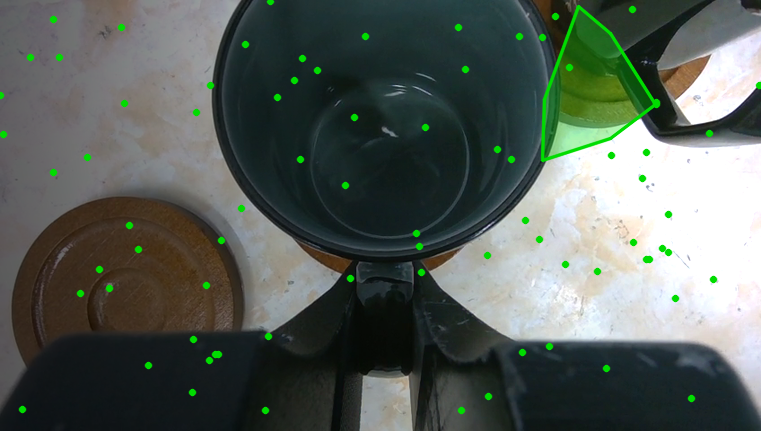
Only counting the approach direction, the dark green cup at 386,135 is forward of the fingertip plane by 6.0 centimetres.
